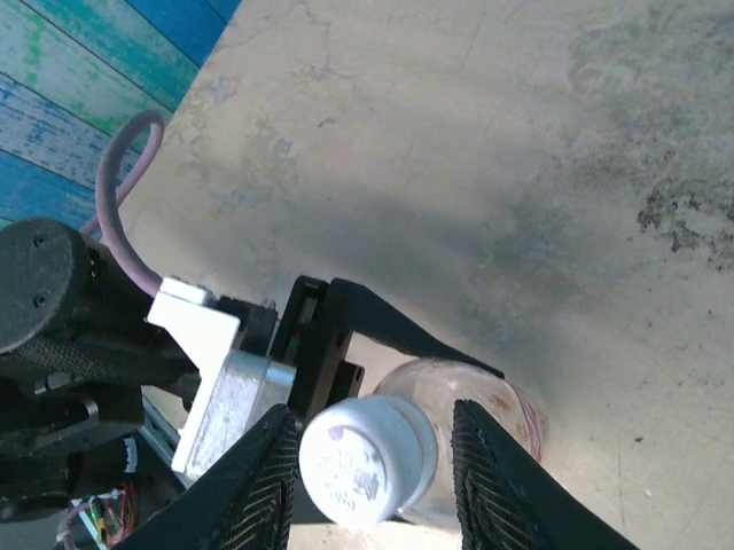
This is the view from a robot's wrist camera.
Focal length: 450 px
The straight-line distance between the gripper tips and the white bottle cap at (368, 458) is 2 cm.
